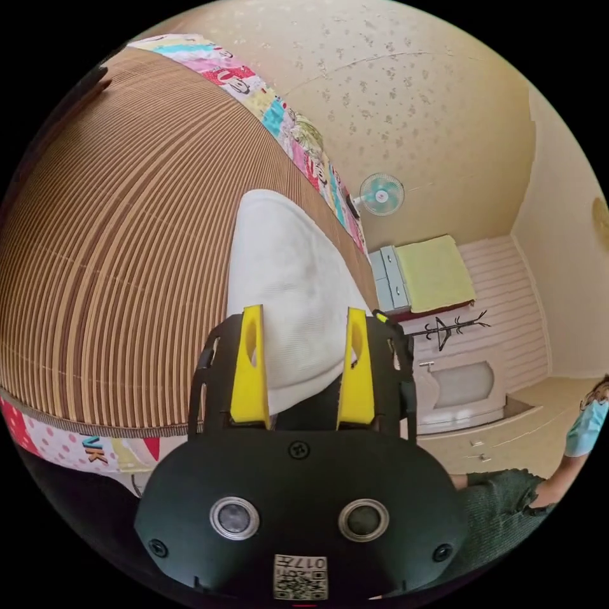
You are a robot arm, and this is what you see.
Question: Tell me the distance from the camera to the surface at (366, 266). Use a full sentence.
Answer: The surface at (366, 266) lies at roughly 1.2 m from the camera.

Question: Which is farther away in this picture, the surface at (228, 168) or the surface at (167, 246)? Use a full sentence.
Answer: Between the surface at (228, 168) and the surface at (167, 246), the one lying at greater depth is the surface at (228, 168).

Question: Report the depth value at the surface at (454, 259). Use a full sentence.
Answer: The camera is separated from the surface at (454, 259) by 1.9 m.

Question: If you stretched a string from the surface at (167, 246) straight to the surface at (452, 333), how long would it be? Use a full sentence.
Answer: The 3D distance between the surface at (167, 246) and the surface at (452, 333) comes to 2.9 m.

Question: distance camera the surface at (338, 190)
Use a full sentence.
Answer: In camera coordinates, the surface at (338, 190) has a depth of 1.2 m.

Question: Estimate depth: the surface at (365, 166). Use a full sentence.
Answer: Relative to the camera, the surface at (365, 166) sits at a depth of 1.3 m.

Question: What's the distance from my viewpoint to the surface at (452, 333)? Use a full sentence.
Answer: The depth at the surface at (452, 333) is 2.0 m.

